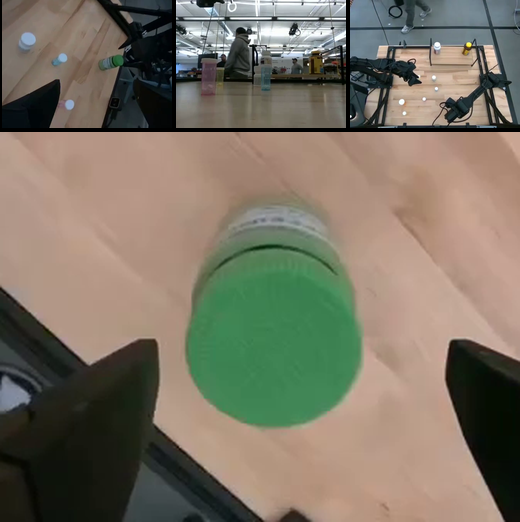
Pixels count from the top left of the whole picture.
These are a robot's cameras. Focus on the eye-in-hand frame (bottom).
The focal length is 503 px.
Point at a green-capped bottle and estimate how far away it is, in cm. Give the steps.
Location: (275, 331)
Opposite edges: (192, 315), (355, 315)
Span in the image = 355 − 192 = 163 px
Real span ≈ 4.0 cm
Distance = focal length × real span ÷ span in the image = 503 × 4.0 ÷ 163 = 12.3 cm
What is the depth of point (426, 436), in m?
0.238
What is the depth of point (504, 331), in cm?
22.1
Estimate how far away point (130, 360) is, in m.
0.092
